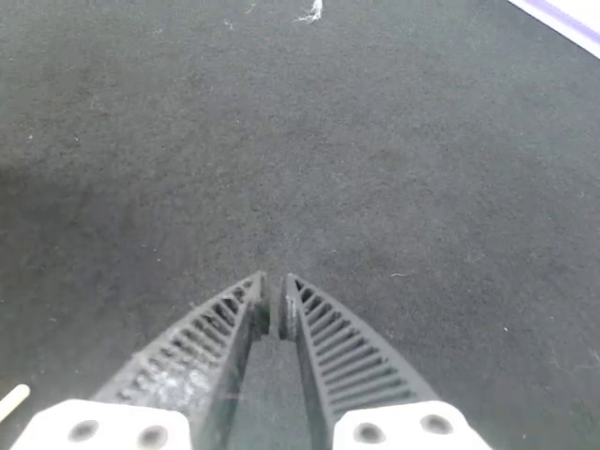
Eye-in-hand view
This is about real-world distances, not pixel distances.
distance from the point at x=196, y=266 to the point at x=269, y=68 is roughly 12.9 cm
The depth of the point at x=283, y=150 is 22.3 cm.
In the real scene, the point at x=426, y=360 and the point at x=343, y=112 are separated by 13.3 cm, point to point.
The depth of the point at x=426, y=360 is 16.9 cm.
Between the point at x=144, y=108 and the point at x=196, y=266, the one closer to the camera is the point at x=196, y=266.
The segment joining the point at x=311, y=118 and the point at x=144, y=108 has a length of 9.7 cm.
